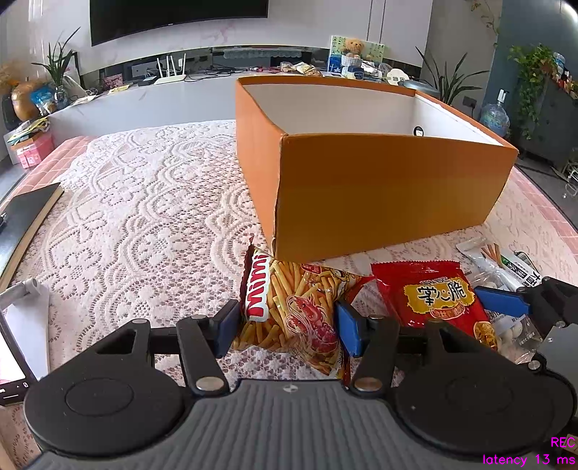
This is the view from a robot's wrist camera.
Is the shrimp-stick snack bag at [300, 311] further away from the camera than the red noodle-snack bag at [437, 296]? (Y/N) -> N
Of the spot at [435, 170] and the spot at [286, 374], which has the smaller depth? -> spot at [286, 374]
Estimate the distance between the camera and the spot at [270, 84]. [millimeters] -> 301
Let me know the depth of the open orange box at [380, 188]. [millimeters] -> 193
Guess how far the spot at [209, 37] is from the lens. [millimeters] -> 1316
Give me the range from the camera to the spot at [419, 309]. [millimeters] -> 176
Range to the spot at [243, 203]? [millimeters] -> 288
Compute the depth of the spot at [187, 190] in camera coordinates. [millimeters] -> 302
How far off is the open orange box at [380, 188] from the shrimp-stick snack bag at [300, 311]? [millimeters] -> 115
